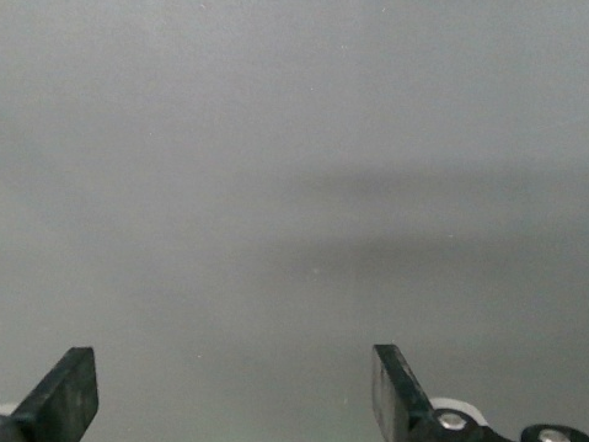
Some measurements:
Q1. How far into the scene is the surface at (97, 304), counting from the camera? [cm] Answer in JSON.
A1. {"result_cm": 56.4}

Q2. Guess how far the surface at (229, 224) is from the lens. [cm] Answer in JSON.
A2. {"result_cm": 53.6}

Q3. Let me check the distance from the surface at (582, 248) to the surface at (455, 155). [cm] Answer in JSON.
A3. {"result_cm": 18.6}

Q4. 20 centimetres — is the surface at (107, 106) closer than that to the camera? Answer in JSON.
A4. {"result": false}

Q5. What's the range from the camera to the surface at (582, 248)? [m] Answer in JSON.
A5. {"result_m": 0.556}

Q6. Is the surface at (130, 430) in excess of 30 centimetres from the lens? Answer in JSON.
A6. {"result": true}

